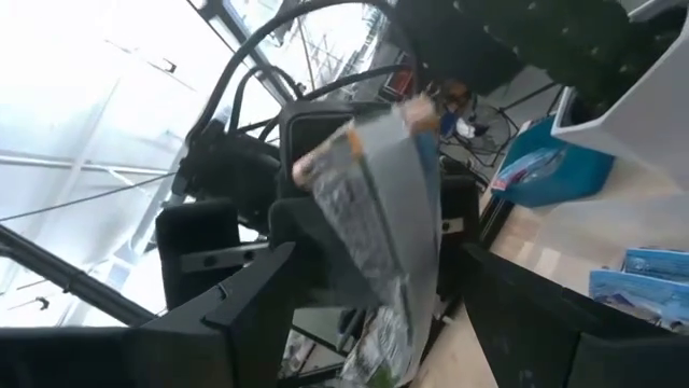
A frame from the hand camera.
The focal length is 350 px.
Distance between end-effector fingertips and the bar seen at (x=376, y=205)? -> roughly 1.7 cm
